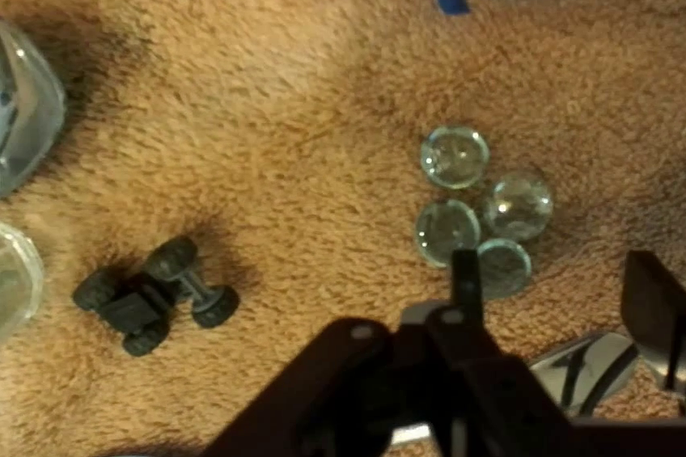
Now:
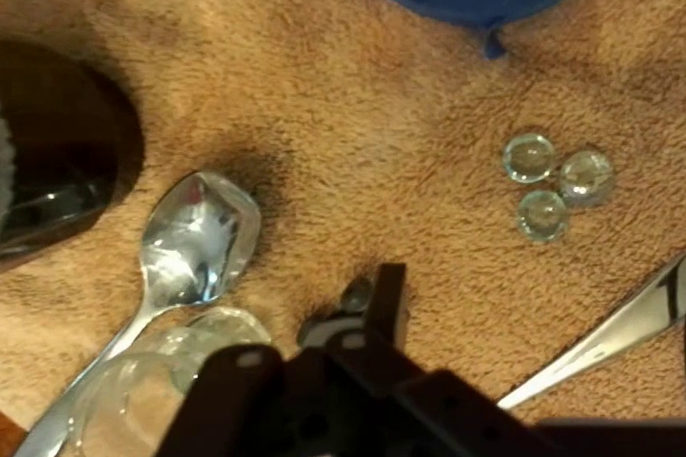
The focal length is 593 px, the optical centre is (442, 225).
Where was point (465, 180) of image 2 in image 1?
[366, 157]
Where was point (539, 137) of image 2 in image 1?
[475, 134]
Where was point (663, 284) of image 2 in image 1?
[564, 364]
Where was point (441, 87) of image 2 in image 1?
[370, 26]
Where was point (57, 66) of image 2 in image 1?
out of view
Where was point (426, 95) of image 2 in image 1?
[348, 30]
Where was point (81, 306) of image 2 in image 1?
out of view
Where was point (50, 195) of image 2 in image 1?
out of view
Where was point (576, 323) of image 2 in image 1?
hidden
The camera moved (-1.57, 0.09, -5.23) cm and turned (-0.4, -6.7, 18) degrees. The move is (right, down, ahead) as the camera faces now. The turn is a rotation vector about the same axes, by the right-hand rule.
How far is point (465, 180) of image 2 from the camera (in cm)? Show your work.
In image 1: (366, 157)
Lens distortion: small
Corrected for the turn = (366, 157) rotated by (0.4, 6.7, -18) degrees = (417, 169)
Shift in x = 417 − 465 = -48 px
Pixels from centre = 417 − 442 = -25 px
Depth = (focal length × move right − pixels from centre × move ahead) ÷ shift = (593 × (-1.57) − (-25) × (-5.23)) ÷ (-48) = (-931.01 − 130.75) ÷ (-48) = -1061.76 ÷ (-48) = 22.1 cm
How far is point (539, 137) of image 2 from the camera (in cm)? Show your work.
In image 1: (475, 134)
Lens distortion: small
Corrected for the turn = (475, 134) rotated by (0.4, 6.7, -18) degrees = (513, 112)
Shift in x = 513 − 539 = -26 px
Pixels from centre = 513 − 442 = 71 px
Depth = (focal length × move right − pixels from centre × move ahead) ÷ shift = (593 × (-1.57) − 71 × (-5.23)) ÷ (-26) = (-931.01 − (-371.33)) ÷ (-26) = -559.68 ÷ (-26) = 21.5 cm
